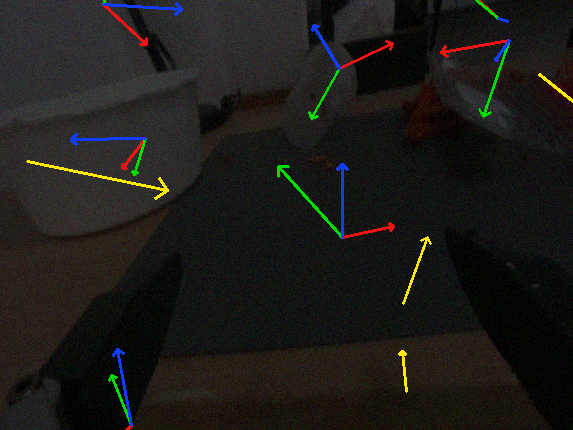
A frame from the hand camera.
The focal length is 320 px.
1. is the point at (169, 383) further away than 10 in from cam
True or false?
false
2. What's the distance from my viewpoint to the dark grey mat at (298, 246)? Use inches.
That's 9.6 in.
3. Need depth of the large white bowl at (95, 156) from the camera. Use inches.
Depth: 11.7 in.
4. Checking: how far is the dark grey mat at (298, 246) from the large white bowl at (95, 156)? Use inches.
My estimate is 8.0 in.
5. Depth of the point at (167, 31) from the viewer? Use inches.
Depth: 29.5 in.
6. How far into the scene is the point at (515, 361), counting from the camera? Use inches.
The depth is 3.4 in.
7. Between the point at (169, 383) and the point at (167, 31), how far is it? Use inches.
approx 29.0 in
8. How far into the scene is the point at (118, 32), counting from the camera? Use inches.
About 29.6 in.
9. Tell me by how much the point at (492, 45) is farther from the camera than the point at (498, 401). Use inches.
89.0 in behind.
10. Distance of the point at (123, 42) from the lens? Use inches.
Its depth is about 29.9 in.
